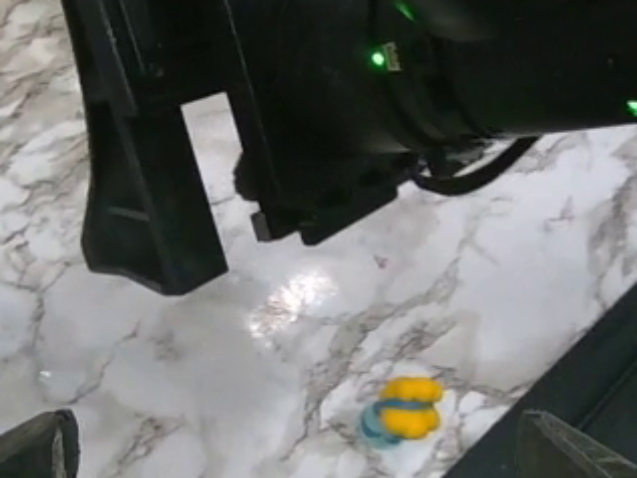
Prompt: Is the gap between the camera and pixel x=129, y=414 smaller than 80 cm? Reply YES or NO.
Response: YES

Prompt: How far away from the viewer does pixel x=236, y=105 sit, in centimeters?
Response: 22.3 cm

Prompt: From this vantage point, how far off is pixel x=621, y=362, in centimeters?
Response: 46.0 cm

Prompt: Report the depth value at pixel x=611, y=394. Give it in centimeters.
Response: 44.8 cm

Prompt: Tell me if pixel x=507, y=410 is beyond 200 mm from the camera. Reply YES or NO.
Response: YES

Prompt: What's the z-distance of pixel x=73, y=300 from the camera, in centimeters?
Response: 39.4 cm

